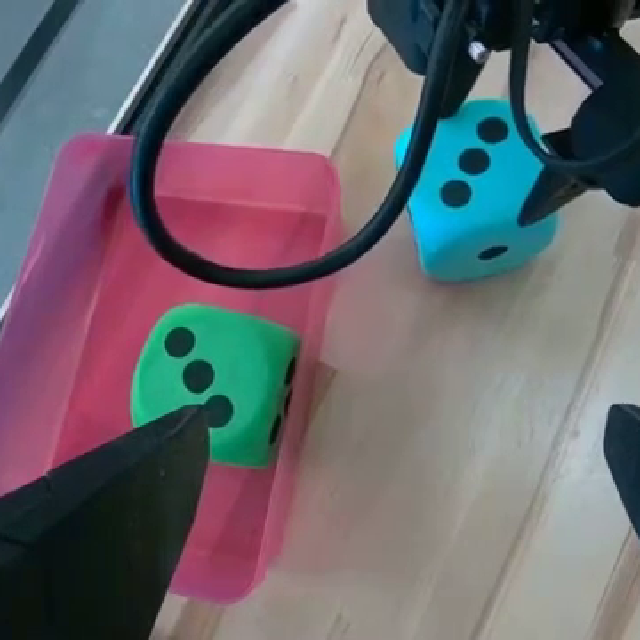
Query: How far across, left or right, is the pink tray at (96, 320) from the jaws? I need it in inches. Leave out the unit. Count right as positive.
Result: -7.8
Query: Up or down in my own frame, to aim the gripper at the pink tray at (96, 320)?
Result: down
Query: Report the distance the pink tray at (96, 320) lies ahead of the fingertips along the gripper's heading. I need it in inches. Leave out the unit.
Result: 11.3
